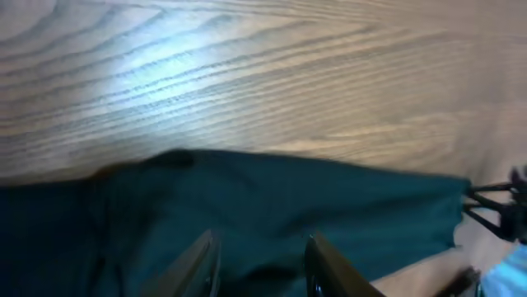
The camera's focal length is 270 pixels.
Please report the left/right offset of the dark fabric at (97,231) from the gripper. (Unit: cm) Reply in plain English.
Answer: The horizontal offset in the image from the tool tip to the dark fabric is 12.6 centimeters left.
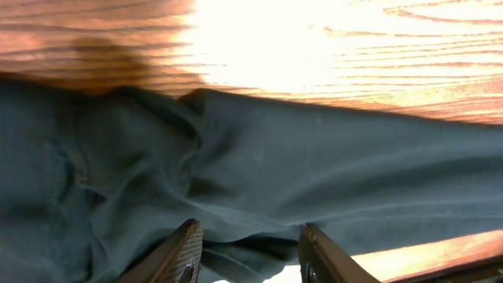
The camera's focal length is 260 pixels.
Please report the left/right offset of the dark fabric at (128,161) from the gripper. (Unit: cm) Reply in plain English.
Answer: The horizontal offset in the image from the tool tip to the dark fabric is 8.5 centimeters left.
